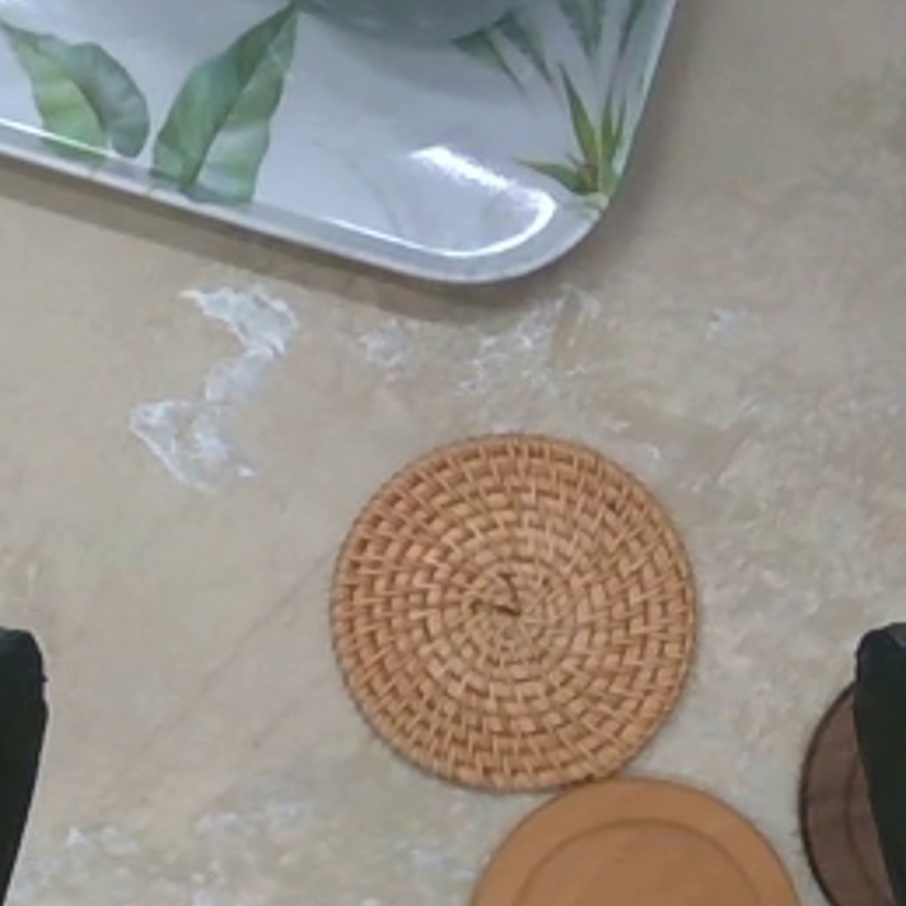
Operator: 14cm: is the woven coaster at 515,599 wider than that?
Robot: No
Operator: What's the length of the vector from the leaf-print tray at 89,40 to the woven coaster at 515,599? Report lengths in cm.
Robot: 20.0
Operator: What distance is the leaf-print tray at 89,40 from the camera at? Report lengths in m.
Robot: 0.390
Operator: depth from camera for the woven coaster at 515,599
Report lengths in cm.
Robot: 37.7
